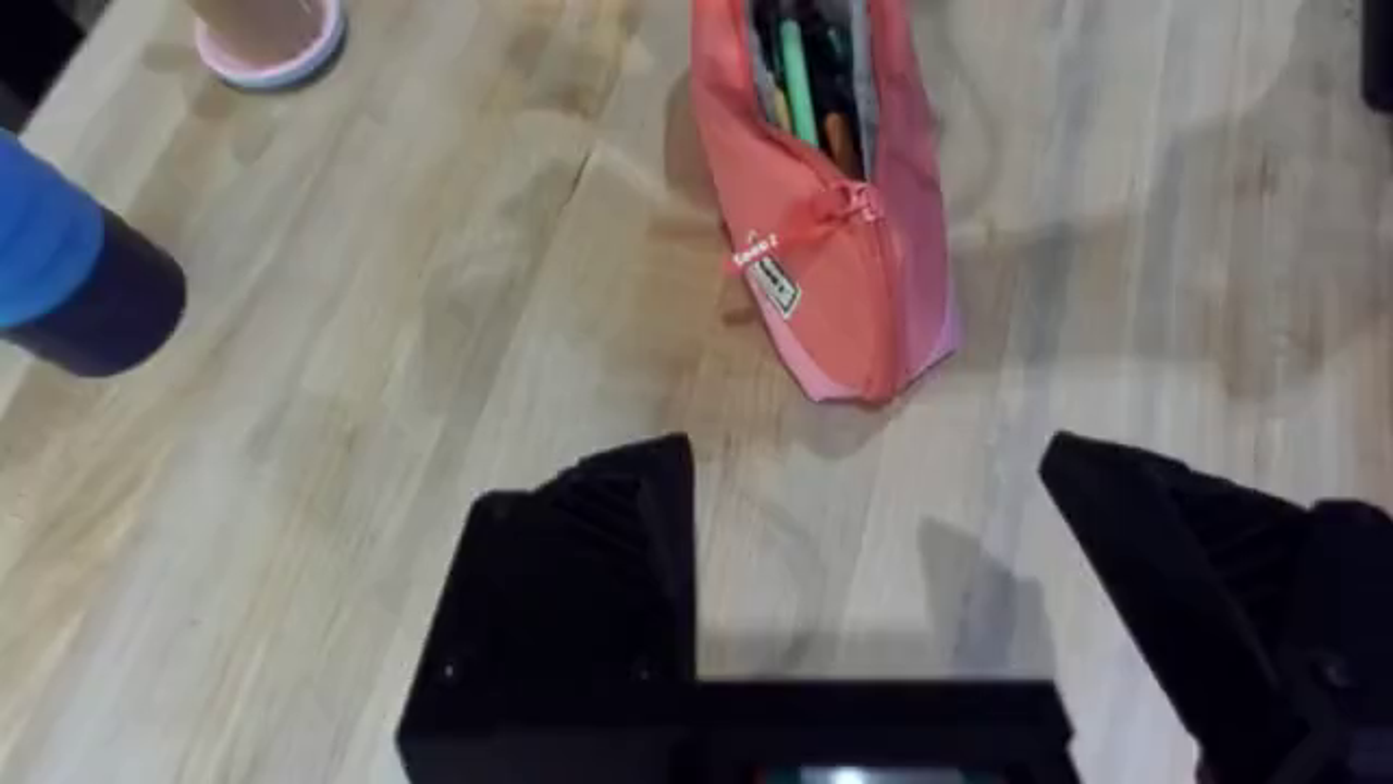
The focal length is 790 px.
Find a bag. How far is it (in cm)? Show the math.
Location: (839, 238)
Opposite edges: (723, 209), (939, 182)
Size in pixels = √((939 − 723)² + (209 − 182)²) = 218 px
True size ≈ 9.1 cm
Distance from the camera = focal length × true size ÷ size in pixels = 790 × 9.1 ÷ 218 = 33.0 cm
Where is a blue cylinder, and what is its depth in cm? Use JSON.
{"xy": [90, 279], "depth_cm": 34.7}
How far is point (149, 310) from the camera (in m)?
0.382
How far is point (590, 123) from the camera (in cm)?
42.9
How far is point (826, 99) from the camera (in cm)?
37.9
